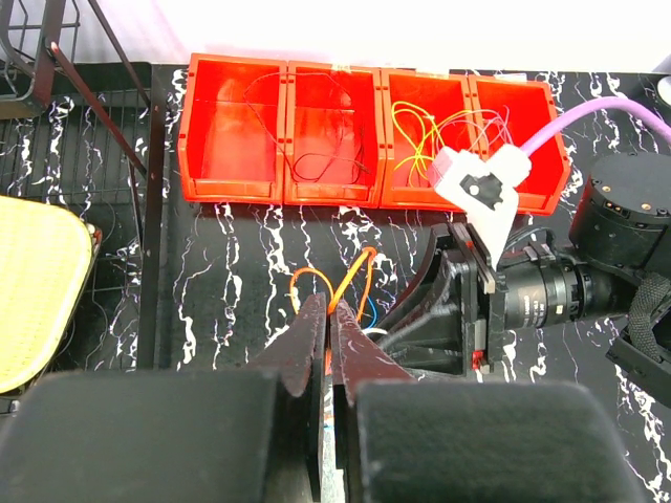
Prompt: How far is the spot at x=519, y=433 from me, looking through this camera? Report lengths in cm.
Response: approximately 3.2 cm

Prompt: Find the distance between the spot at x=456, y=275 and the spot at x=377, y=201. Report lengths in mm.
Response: approximately 265 mm

